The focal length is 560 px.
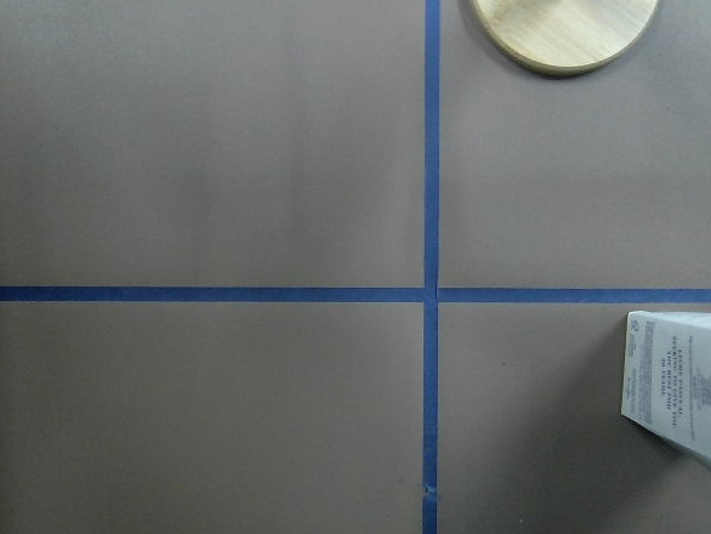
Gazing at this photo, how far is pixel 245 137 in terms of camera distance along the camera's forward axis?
376 millimetres

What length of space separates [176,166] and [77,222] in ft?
0.251

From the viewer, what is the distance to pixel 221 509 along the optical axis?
38.5 cm

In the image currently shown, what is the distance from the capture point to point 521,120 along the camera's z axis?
1.222 feet

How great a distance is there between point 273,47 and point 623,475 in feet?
1.219

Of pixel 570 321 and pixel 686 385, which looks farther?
pixel 570 321

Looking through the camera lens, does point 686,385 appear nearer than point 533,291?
Yes

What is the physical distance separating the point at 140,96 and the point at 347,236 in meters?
0.166

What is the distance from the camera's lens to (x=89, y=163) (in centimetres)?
37.8

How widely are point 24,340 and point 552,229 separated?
36.3 cm

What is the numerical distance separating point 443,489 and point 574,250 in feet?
0.604

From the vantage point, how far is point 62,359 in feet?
1.255

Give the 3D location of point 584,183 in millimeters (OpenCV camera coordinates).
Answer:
(153, -56, 374)

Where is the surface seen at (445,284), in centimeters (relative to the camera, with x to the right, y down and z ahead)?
(6.1, 1.2, 37.8)

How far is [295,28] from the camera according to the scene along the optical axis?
0.372m

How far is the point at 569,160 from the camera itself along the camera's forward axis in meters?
0.373

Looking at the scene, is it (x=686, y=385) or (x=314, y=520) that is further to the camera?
(x=314, y=520)

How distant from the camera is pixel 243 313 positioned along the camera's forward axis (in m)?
0.380

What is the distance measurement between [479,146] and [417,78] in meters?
0.061

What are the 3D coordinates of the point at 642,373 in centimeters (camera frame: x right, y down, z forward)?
(18.1, 6.7, 35.4)

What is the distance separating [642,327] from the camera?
0.357 metres
